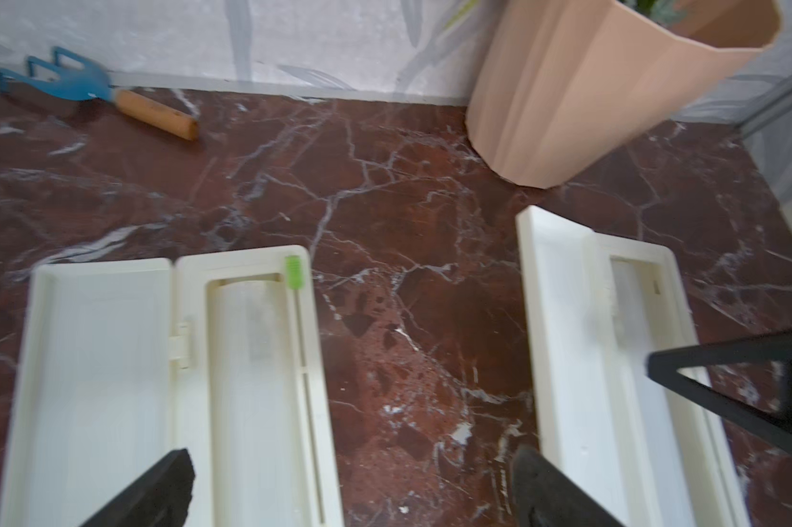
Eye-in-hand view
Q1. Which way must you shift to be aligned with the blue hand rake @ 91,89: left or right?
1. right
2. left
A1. 2.

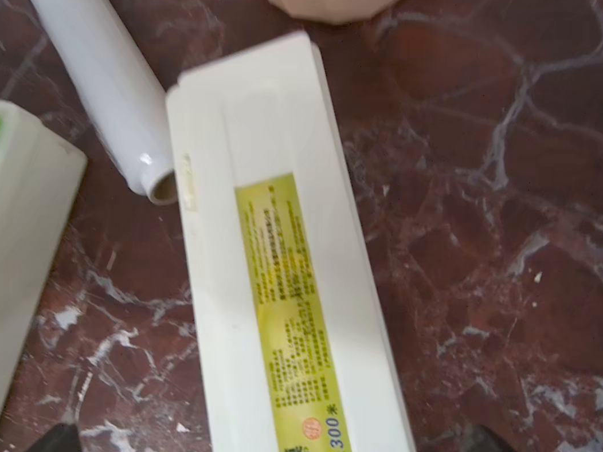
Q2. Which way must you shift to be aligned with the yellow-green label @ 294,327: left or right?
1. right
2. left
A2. 1.

